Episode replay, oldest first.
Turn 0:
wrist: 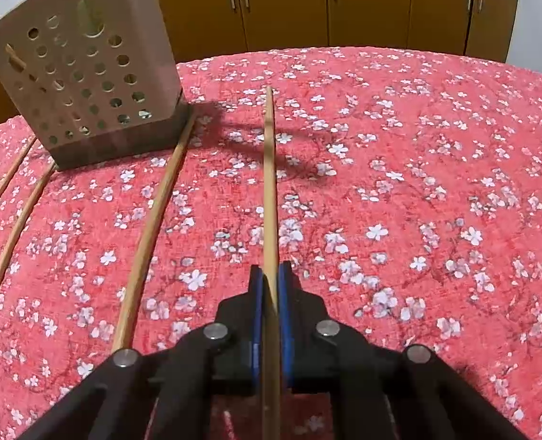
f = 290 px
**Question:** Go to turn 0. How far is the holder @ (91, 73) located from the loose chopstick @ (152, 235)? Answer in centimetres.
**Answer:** approximately 11.3cm

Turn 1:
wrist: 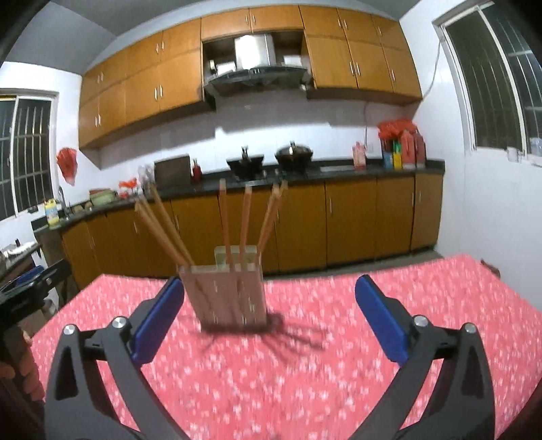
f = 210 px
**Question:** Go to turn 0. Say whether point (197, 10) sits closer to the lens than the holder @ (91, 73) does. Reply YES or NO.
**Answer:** NO

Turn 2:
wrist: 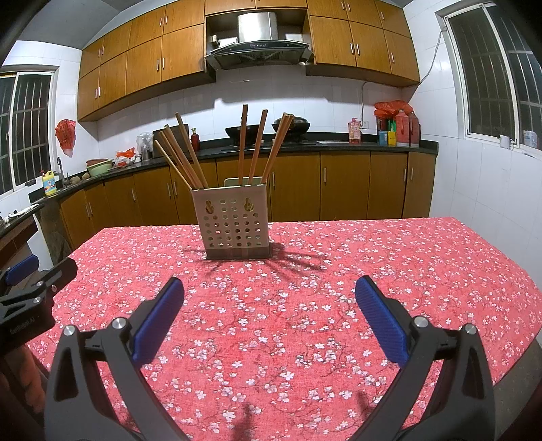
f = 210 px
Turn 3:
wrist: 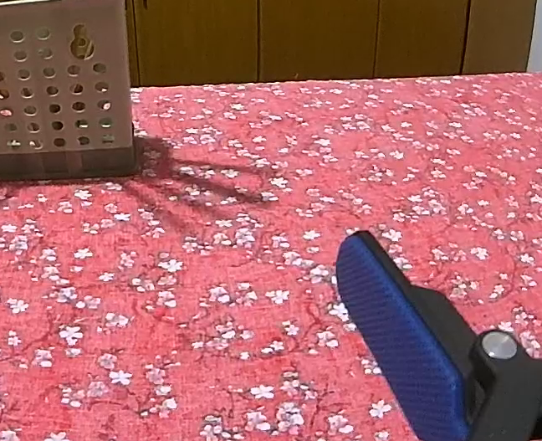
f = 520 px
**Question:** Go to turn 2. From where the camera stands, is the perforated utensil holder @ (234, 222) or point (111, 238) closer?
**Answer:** the perforated utensil holder @ (234, 222)

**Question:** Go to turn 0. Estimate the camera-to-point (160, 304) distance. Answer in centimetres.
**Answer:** approximately 12.9cm

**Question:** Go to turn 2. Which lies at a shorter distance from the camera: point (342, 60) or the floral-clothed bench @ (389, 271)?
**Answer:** the floral-clothed bench @ (389, 271)

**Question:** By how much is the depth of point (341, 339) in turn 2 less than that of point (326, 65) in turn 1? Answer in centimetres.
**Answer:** 110.9cm

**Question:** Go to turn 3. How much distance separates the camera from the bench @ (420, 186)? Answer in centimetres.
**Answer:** approximately 38.8cm

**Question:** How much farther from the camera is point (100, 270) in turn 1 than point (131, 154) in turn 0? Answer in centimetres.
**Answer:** 110.1cm

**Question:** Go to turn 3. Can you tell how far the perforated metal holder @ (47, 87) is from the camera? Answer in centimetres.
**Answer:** approximately 32.1cm

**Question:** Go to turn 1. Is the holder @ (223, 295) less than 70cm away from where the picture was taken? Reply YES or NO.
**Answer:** YES

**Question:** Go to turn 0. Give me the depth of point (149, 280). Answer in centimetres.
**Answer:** approximately 13.7cm

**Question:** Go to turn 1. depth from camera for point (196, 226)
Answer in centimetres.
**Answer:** approximately 148.4cm

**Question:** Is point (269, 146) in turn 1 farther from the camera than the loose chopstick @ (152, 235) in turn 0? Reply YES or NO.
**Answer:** YES

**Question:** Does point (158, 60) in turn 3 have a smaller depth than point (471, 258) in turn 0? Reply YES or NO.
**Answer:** NO

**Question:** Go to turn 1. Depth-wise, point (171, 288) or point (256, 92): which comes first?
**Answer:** point (171, 288)

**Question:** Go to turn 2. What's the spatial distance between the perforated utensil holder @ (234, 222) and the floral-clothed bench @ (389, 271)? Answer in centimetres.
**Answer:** approximately 29.2cm

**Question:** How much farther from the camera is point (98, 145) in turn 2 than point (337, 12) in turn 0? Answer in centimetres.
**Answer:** 77.3cm

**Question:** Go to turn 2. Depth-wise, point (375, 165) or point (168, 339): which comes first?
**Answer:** point (168, 339)

